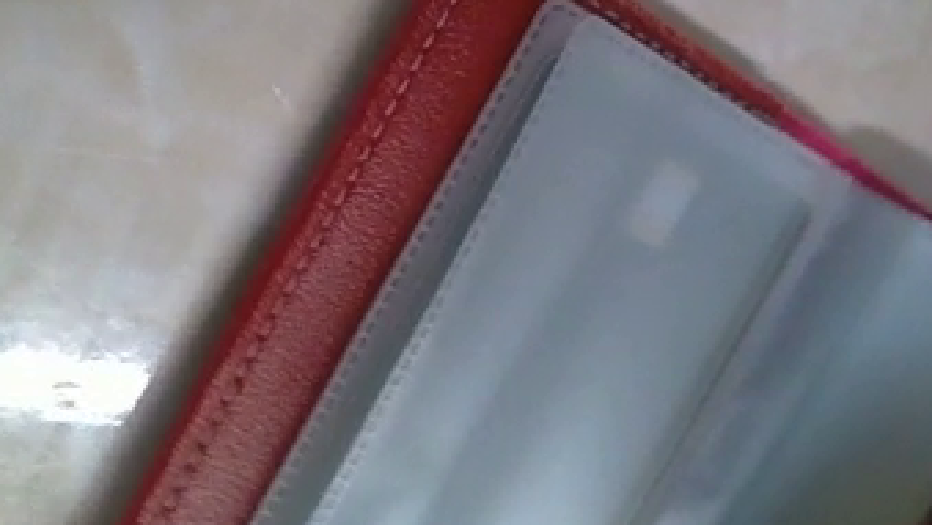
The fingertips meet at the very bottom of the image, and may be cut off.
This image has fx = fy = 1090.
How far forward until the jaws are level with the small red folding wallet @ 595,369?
52 mm

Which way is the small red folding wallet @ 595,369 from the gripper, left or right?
right

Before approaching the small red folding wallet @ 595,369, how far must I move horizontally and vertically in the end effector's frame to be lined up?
22 mm right, 27 mm down

